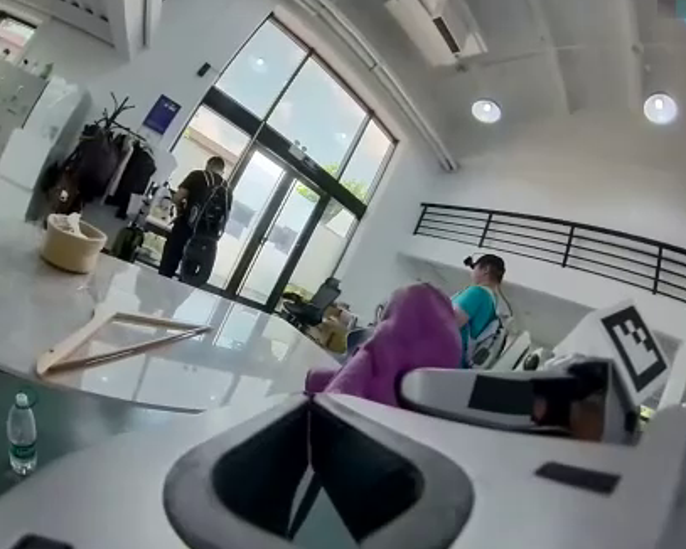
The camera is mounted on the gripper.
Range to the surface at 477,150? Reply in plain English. Close to 5.38 meters.
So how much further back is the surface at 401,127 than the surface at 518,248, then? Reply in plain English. Roughly 0.66 meters.
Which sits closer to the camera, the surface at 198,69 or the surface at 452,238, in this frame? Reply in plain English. Going with the surface at 198,69.
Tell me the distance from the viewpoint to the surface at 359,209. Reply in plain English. Close to 5.12 meters.
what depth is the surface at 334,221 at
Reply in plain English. The camera is 4.84 meters from the surface at 334,221.
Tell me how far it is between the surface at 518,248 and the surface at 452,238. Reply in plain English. Estimated: 1.34 meters.
